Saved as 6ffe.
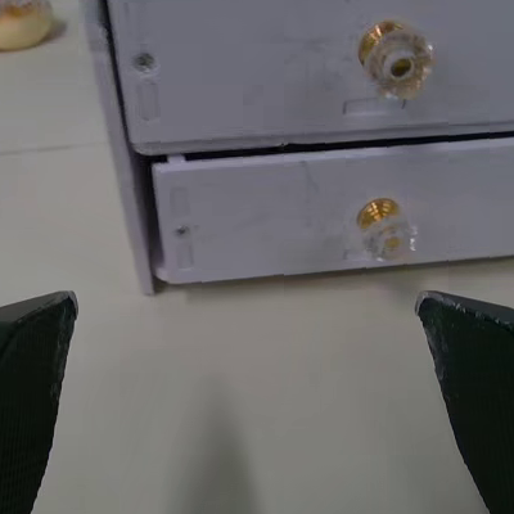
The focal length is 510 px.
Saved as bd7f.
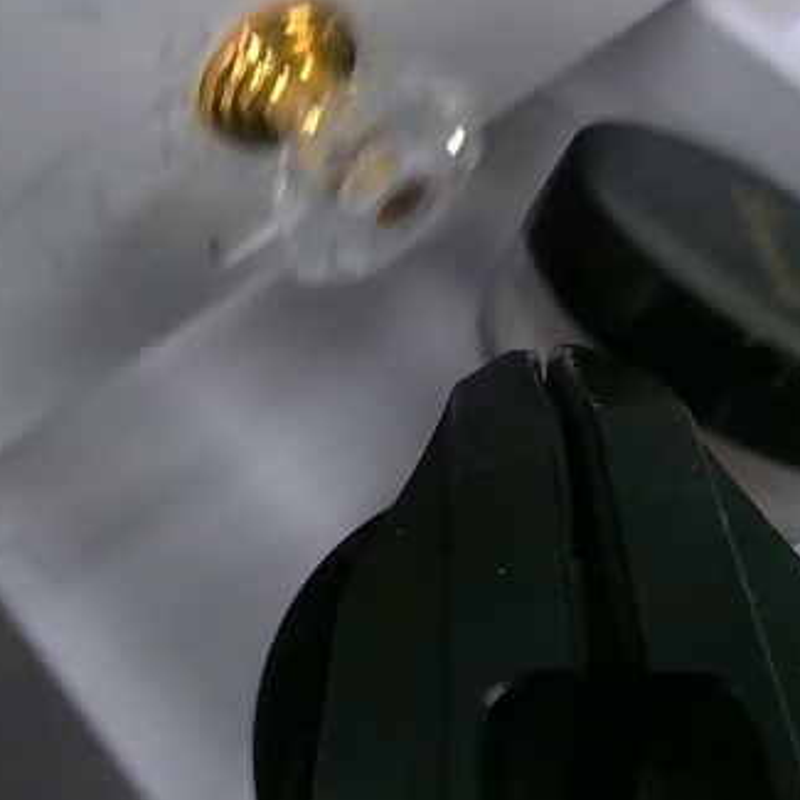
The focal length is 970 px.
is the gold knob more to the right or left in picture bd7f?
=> Left
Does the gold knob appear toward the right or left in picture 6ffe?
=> Right
